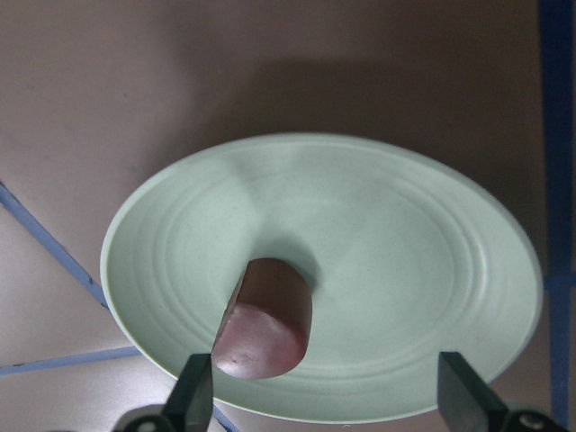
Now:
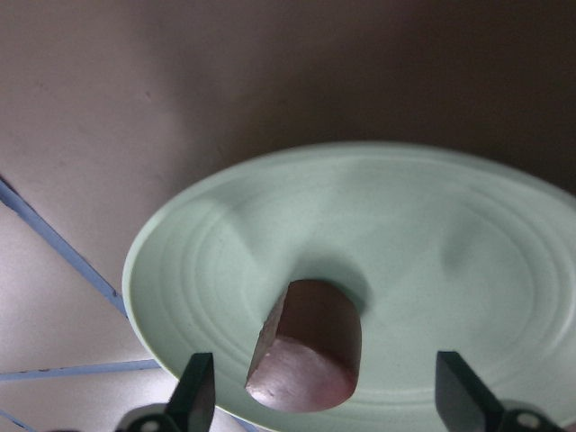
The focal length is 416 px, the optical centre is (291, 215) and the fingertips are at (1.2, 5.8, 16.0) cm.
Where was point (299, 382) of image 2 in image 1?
[257, 346]
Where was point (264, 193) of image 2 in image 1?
[224, 181]
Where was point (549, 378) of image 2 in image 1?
[473, 342]
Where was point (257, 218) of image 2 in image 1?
[220, 203]
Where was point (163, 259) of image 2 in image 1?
[136, 244]
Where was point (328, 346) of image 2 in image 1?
[281, 311]
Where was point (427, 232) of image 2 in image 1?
[362, 213]
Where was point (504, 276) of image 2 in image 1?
[428, 251]
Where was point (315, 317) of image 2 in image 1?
[270, 287]
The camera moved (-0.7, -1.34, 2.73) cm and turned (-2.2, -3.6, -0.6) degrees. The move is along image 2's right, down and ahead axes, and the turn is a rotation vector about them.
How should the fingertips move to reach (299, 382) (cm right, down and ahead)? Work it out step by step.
Match in image 1: (257, 346)
Lens distortion: small
With the camera's turn undone = (257, 346) rotated by (2.2, 3.6, 0.6) degrees = (282, 328)
Shift in y = 328 - 382 = -54 px
Pixels from centre = 328 - 215 = 113 px
Depth = (focal length · move down - pixels from centre · move ahead) / shift = (416 · (-1.34) - 113 · 2.73) / (-54) = (-557.44 - 308.49) / (-54) = -865.93 / (-54) = 16.0 cm
Right of the camera = (x - centre x) · depth / focal length = (299 - 291) · 16.0 / 416 = 0.3 cm
Down from the camera = (y - centre y) · depth / focal length = (382 - 215) · 16.0 / 416 = 6.4 cm
Offset = (right, down, depth) - fingertips = (0.3, 6.4, 16.0) - (1.2, 5.8, 16.0) = (-0.9, 0.6, 0.0) cm
Between the fingers? yes
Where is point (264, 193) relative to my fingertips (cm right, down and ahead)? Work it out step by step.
Match in image 1: (224, 181)
Lens distortion: small
With the camera's turn undone = (224, 181) rotated by (2.2, 3.6, 0.6) degrees = (251, 165)
Shift in y = 165 - 193 = -28 px
Pixels from centre = 165 - 215 = -50 px
Depth = (focal length · move down - pixels from centre · move ahead) / shift = (416 · (-1.34) - (-50) · 2.73) / (-28) = (-557.44 - (-136.5)) / (-28) = -420.94 / (-28) = 15.0 cm
Right of the camera = (x - centre x) · depth / focal length = (264 - 291) · 15.0 / 416 = -1.0 cm
Down from the camera = (y - centre y) · depth / focal length = (193 - 215) · 15.0 / 416 = -0.8 cm
Offset = (right, down, depth) - fingertips = (-1.0, -0.8, 15.0) - (1.2, 5.8, 16.0) = (-2.2, -6.6, -1.0) cm
Between the fingers? no
